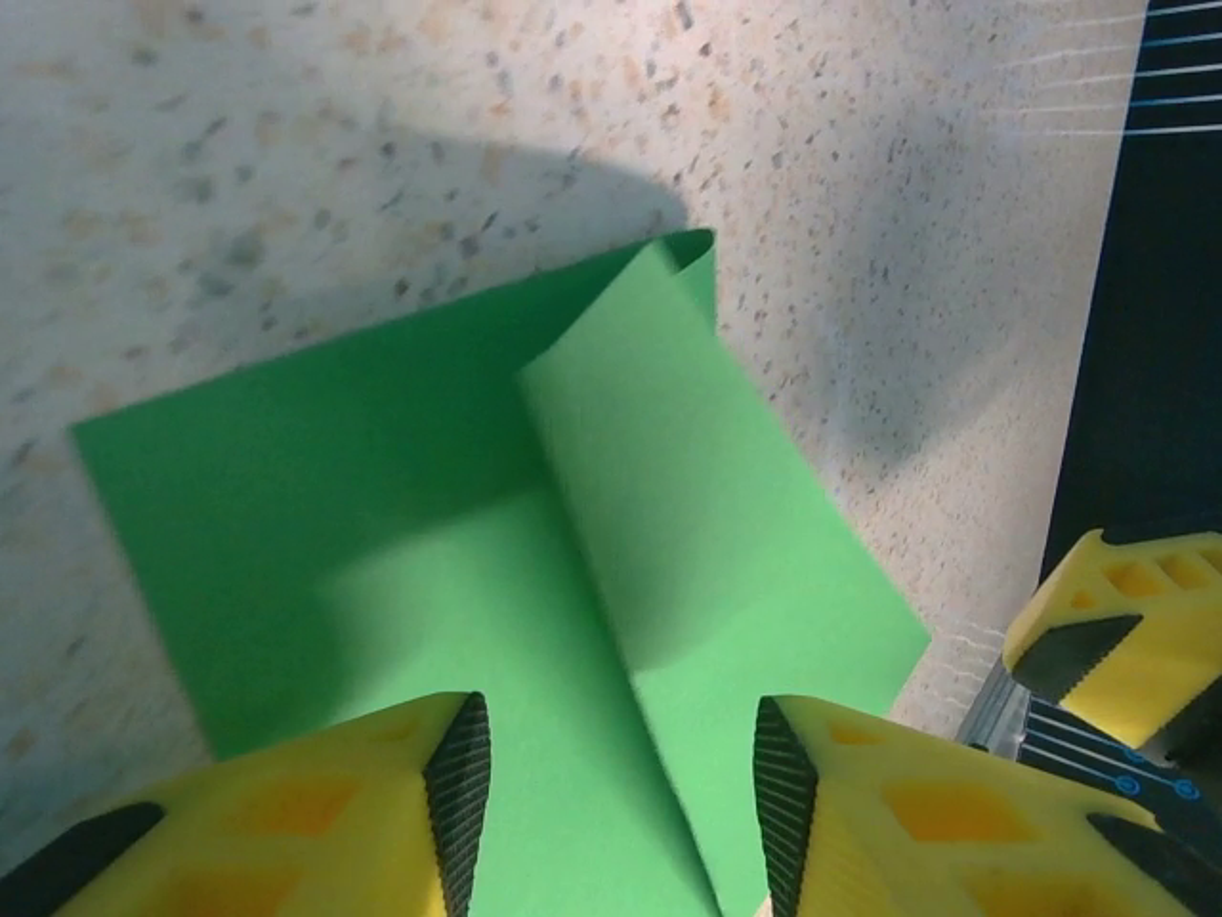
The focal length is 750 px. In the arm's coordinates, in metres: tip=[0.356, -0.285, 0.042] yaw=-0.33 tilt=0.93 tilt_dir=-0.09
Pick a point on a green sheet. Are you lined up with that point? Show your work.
Green sheet: at (409, 507)
Going straight down, the gripper lands at: (469, 655)
Offset right in the picture ≈ -0.008 m
Offset up in the picture ≈ 0.026 m
Picture right, in the arm's axes = (cos(yaw), sin(yaw)) = (cos(-0.33), sin(-0.33)) = (0.946, -0.324)
Picture up, in the arm's axes = (-sin(yaw), cos(yaw)) = (0.324, 0.946)
Move = offset right * picture right + offset up * picture up = -0.008 * (0.946, -0.324) + 0.026 * (0.324, 0.946) = (0.001, 0.027) m
New position = tip + move = (0.356, -0.285) + (0.001, 0.027) = (0.357, -0.258) m
Distance to move = sqrt(0.001^2 + 0.027^2) = 0.027 m
Lined up (within 0.02 m)? 0.027 >= 0.02, so no
